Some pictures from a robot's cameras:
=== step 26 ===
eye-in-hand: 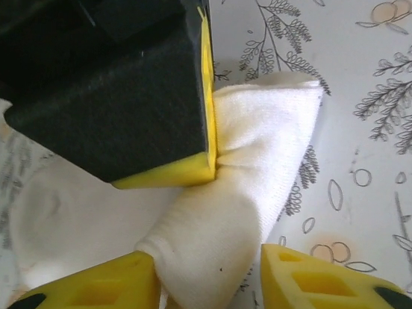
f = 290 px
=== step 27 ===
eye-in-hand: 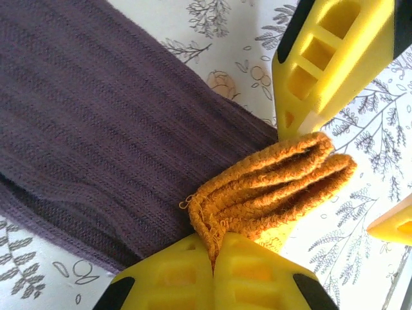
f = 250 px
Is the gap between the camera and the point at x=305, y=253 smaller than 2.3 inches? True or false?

False.

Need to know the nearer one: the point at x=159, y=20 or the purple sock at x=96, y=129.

The purple sock at x=96, y=129.

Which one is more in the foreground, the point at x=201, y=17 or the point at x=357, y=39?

The point at x=357, y=39.

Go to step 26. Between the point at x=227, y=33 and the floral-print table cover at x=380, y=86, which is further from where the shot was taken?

The point at x=227, y=33.

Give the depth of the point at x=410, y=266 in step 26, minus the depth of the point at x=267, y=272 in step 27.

1.0 inches.

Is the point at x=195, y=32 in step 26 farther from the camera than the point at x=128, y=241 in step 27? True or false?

False.

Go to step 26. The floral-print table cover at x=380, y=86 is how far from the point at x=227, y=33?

3.1 inches.

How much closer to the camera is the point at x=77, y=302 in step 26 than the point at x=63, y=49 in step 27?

1.0 inches.

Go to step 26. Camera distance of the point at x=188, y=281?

3.3 inches.

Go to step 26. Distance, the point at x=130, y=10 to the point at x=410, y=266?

4.3 inches.

